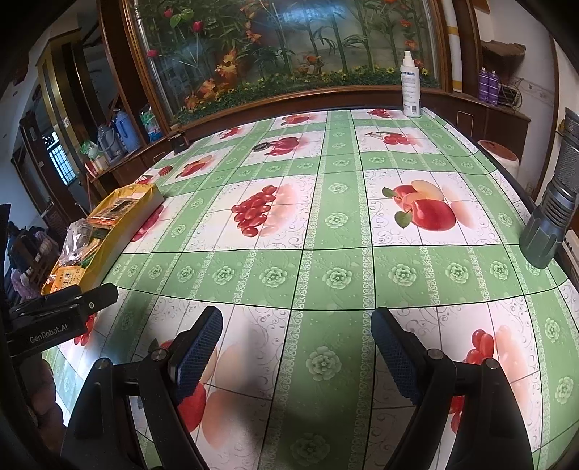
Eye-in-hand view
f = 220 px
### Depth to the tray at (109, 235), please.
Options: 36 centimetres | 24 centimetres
24 centimetres

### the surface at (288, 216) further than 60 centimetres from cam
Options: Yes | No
No

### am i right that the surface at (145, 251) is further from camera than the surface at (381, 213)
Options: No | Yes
Yes

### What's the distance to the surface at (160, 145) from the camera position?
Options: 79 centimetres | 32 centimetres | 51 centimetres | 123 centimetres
123 centimetres

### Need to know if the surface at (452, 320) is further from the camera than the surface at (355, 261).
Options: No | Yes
No

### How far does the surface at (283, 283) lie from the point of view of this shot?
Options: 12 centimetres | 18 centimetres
18 centimetres

